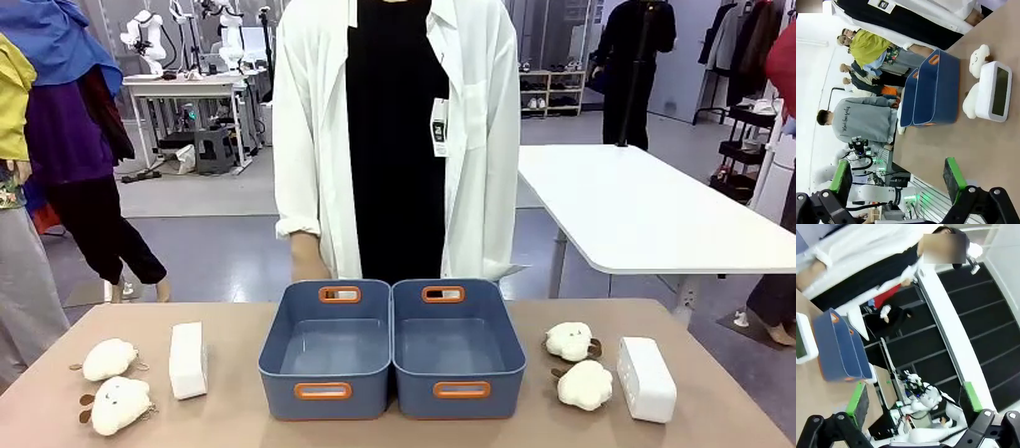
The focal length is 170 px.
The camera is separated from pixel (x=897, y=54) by 2.21 meters.
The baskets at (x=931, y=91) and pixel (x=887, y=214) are 2.23 meters apart.
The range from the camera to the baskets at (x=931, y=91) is 0.75 meters.
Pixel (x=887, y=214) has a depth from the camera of 2.21 meters.
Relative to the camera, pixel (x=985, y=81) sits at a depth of 0.36 meters.
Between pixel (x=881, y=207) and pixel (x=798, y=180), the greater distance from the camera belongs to pixel (x=798, y=180).
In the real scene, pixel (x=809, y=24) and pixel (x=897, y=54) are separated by 3.72 meters, point to point.
